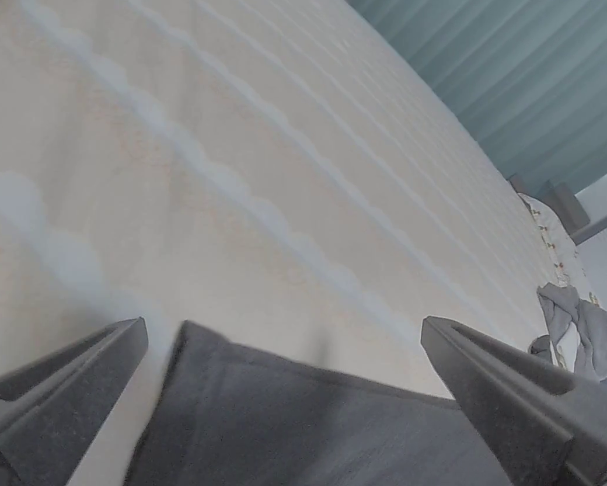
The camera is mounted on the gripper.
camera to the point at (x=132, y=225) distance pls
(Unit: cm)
10.4 centimetres.
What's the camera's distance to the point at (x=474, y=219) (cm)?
43.3 centimetres.
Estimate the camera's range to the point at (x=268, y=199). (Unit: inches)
6.3 inches.
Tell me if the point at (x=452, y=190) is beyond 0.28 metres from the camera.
Yep.
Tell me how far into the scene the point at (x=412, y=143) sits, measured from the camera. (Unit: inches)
15.6 inches.
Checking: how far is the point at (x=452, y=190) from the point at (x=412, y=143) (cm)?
9.4 centimetres.
